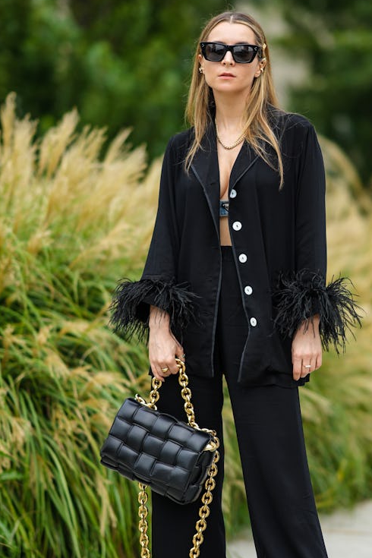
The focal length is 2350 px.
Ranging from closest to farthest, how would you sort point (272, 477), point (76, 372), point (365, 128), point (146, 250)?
point (272, 477) < point (76, 372) < point (146, 250) < point (365, 128)

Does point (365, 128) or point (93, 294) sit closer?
point (93, 294)

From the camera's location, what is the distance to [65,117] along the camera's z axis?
472 inches

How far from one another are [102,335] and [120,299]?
3.03m

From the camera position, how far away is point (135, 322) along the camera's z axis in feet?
24.7

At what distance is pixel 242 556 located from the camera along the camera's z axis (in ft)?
33.7

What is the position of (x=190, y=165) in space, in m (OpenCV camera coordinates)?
(0.02, -0.35, 7.28)

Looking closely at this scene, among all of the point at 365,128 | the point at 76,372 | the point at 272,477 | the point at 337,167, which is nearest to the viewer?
the point at 272,477

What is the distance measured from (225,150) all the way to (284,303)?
62cm

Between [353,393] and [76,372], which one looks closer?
[76,372]

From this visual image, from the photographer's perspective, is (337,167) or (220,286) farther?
(337,167)

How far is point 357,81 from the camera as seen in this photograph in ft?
113

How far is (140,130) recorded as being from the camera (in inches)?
805

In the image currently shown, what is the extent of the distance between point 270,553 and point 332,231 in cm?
881

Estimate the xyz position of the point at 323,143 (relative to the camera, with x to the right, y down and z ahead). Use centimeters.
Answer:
(148, -146, 2537)

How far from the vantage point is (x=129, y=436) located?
7.08 m

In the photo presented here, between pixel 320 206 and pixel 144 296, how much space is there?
61cm

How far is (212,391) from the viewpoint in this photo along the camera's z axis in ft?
23.8

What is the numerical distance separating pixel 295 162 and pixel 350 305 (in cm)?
48

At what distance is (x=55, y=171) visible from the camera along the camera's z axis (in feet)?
41.2

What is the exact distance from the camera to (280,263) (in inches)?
283

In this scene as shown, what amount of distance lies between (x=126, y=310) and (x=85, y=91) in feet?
41.5

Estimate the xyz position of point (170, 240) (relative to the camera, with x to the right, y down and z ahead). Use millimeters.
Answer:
(-49, -121, 7374)
